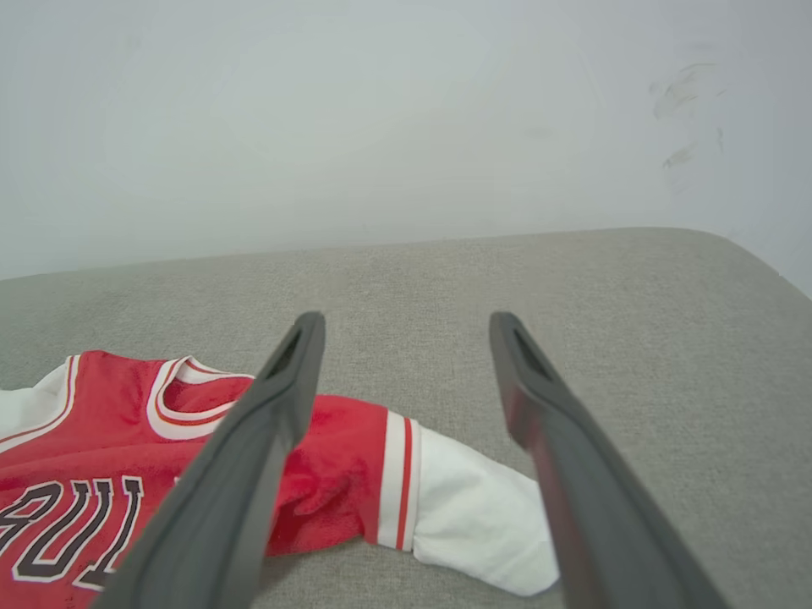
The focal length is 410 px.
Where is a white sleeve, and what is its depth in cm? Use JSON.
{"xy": [480, 527], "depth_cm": 19.6}
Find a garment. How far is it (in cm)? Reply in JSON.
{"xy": [24, 510], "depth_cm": 21.9}
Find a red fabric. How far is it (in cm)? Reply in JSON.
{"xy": [103, 451], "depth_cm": 23.6}
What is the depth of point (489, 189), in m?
0.636
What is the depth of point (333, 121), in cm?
59.5
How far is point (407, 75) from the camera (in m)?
0.557
